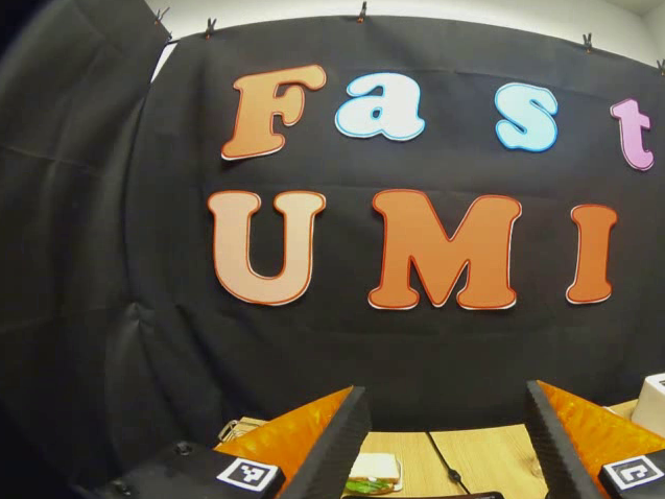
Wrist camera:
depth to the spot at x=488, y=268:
70.7 centimetres
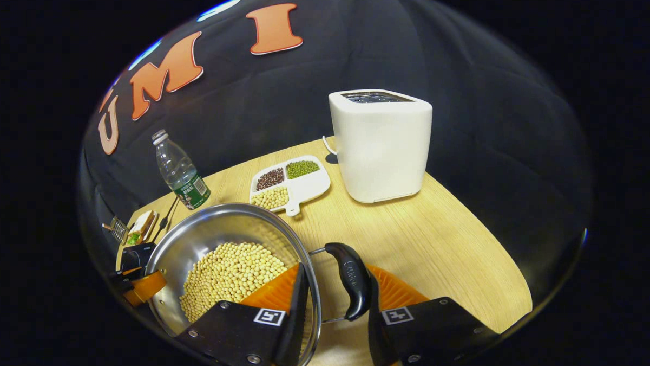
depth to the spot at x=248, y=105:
45.9 centimetres
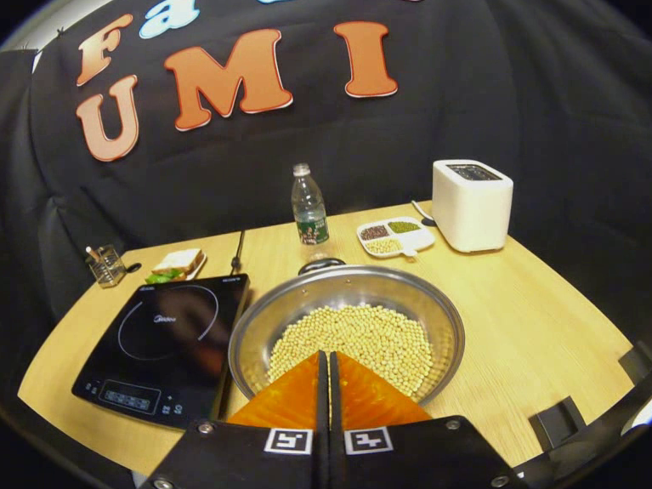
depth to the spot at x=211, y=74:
57.1 centimetres
